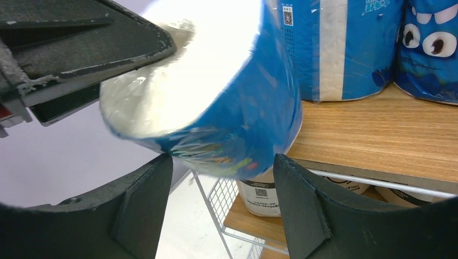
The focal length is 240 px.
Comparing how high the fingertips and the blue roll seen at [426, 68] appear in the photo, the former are lower.
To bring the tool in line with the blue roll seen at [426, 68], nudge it right.
